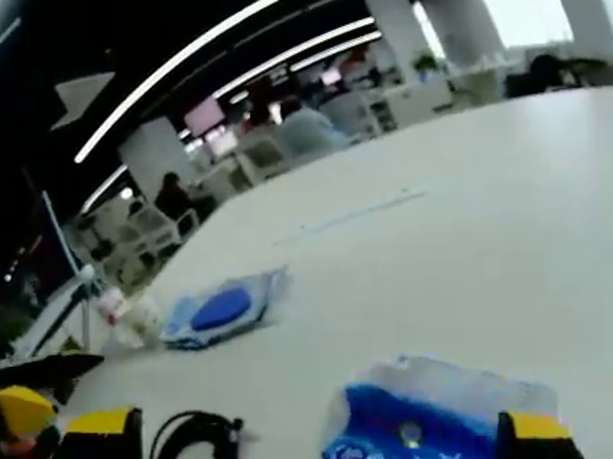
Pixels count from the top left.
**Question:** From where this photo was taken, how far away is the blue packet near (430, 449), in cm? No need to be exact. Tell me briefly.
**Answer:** The range from the camera to the blue packet near (430, 449) is 13 centimetres.

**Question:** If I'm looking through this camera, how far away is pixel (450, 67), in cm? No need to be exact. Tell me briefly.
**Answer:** In camera coordinates, pixel (450, 67) has a depth of 270 centimetres.

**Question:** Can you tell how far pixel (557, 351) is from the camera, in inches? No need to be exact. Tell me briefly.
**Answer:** Pixel (557, 351) lies at roughly 6 inches from the camera.

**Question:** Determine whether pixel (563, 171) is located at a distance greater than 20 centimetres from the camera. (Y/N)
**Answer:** Y

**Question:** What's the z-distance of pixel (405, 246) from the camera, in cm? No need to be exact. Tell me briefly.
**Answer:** The range from the camera to pixel (405, 246) is 37 centimetres.

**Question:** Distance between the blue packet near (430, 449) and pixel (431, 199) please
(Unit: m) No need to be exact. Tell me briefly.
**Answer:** A straight line from the blue packet near (430, 449) to pixel (431, 199) would be 0.38 metres long.

